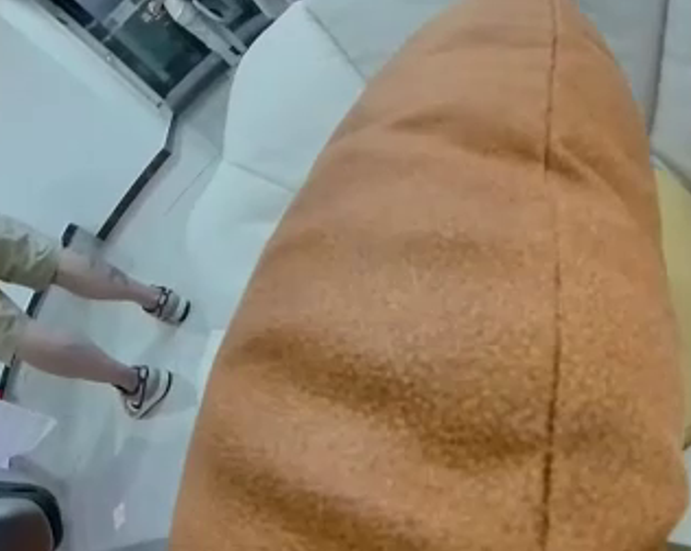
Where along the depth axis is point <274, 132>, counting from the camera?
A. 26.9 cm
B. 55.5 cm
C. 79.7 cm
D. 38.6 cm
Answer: D
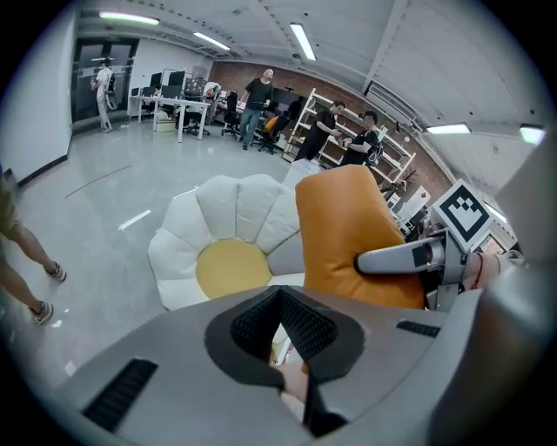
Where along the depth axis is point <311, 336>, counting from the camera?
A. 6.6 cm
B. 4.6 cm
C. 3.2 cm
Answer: A
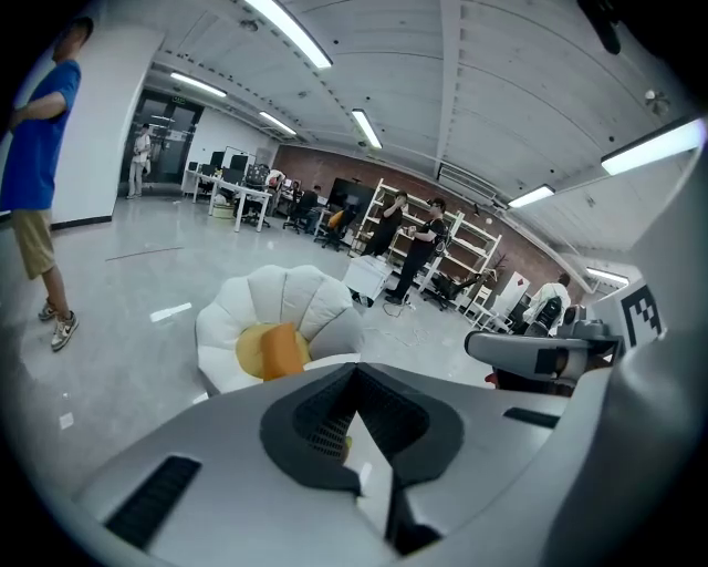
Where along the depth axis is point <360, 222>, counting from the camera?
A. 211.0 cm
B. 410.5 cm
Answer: B
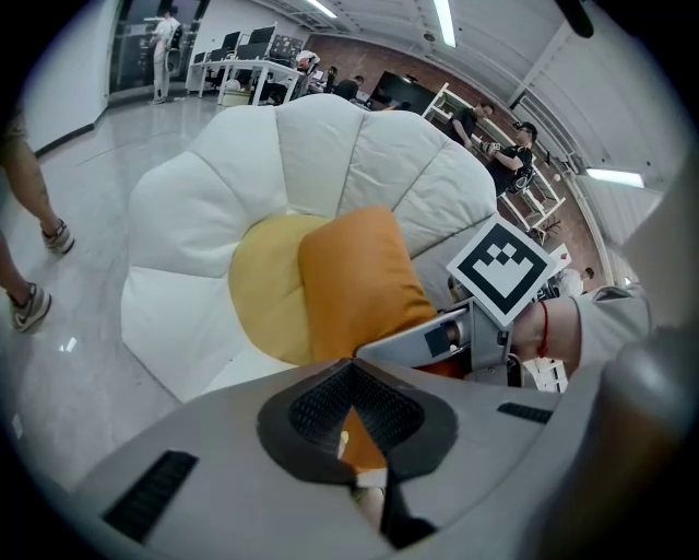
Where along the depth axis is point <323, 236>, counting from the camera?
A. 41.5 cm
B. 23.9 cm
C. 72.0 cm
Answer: B
